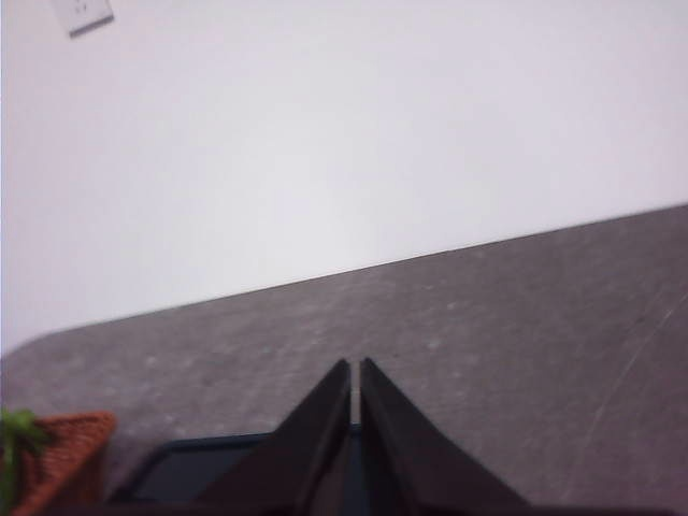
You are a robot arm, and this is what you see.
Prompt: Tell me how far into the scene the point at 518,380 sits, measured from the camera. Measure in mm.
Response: 408mm

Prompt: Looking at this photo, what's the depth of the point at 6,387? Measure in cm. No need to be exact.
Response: 76cm

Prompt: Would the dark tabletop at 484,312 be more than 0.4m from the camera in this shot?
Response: yes

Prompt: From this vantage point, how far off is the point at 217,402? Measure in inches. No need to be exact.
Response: 20in

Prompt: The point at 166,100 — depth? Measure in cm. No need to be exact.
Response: 78cm

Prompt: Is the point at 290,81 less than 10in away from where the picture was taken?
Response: no

